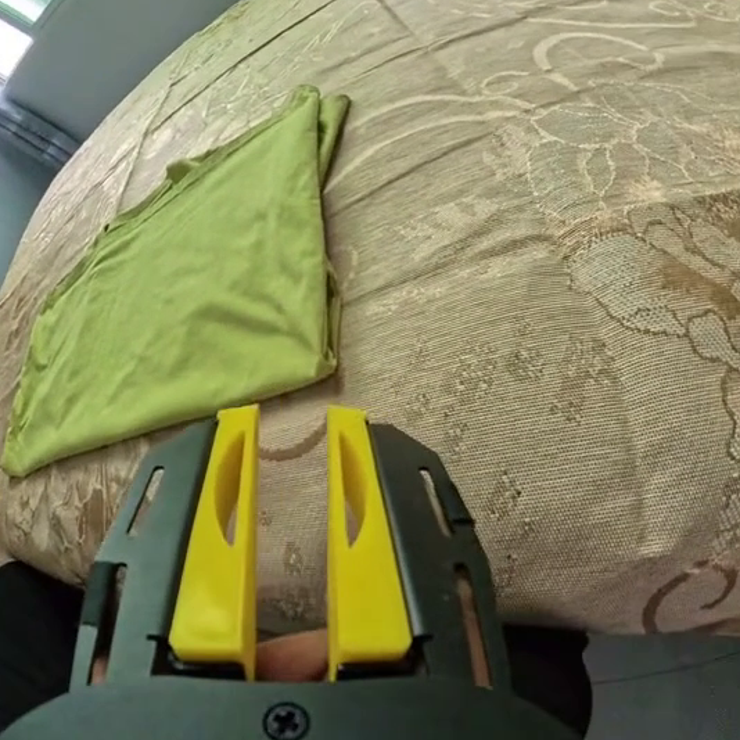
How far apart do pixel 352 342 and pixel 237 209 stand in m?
0.235

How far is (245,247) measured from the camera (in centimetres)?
34.1

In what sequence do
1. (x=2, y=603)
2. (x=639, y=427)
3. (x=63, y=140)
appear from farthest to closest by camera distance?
(x=63, y=140), (x=2, y=603), (x=639, y=427)

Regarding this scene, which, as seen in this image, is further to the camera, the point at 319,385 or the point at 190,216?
the point at 190,216

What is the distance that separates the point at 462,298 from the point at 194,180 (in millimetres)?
448

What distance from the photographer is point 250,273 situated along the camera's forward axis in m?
0.321

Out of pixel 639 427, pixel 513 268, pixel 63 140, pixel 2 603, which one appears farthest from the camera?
pixel 63 140

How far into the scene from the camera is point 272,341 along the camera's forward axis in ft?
0.910

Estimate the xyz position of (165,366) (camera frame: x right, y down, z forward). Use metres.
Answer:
(-0.194, -0.008, 0.337)

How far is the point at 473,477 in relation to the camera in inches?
7.19

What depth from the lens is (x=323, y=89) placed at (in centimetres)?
42.9

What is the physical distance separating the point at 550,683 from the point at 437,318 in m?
0.219

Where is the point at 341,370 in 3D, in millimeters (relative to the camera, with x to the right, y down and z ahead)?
(-18, 0, 250)

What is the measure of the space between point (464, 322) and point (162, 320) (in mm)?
311

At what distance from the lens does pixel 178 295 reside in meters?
0.377

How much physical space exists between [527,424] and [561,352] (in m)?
0.042

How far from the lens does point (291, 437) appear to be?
0.793 feet

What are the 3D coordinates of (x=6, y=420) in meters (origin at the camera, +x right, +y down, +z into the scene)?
(-0.790, 0.082, 0.599)

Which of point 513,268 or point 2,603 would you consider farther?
point 2,603

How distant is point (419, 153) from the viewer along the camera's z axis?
30.3 cm

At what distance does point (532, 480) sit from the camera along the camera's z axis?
0.171m

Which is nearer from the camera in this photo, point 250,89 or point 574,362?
point 574,362

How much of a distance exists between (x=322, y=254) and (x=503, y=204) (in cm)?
13.1
